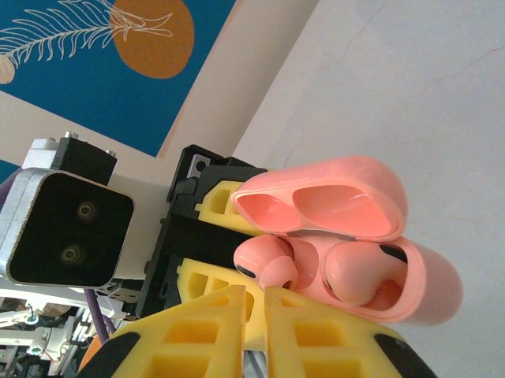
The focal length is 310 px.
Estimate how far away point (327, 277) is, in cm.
7.3
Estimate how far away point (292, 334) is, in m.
0.064
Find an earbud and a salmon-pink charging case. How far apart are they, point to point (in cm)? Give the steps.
Earbud: at (263, 257), depth ≈ 9.7 cm
Salmon-pink charging case: at (349, 197), depth ≈ 7.5 cm
Offset in the image plane ≈ 2.8 cm
Depth offset = 9.7 - 7.5 = 2.2 cm
Straight-line distance = √(offset in the image plane² + depth offset²) = √(2.8² + 2.2²) = 3.6 cm
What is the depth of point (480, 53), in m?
0.299
